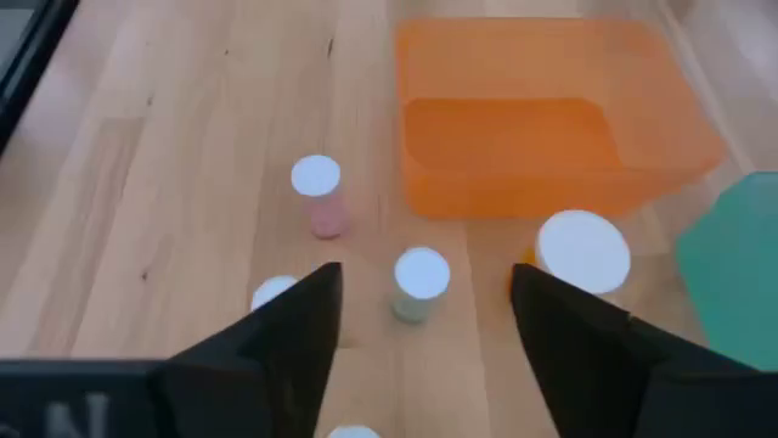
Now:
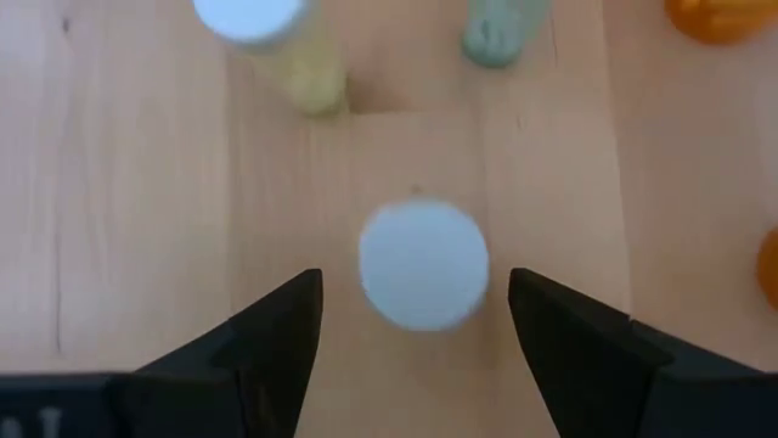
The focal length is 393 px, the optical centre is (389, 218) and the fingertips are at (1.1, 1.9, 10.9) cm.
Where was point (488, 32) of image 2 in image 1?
[405, 306]
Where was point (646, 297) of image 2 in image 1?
out of view
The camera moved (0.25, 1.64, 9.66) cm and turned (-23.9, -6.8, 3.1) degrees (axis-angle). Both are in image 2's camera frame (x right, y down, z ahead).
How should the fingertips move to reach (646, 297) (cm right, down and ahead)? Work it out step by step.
In image 1: out of view, so can't triangulate
Estimated depth: about 11.7 cm
Right of the camera = (x - centre x) * depth / focal length = (646 - 389) * 11.7 / 393 = 7.7 cm
Down from the camera = (y - centre y) * depth / focal length = (297 - 218) * 11.7 / 393 = 2.4 cm
From the fingertips = (right, down, depth) - fingertips = (7.7, 2.4, 11.7) - (1.1, 1.9, 10.9) = (6.6, 0.5, 0.8) cm
Between the fingers? no
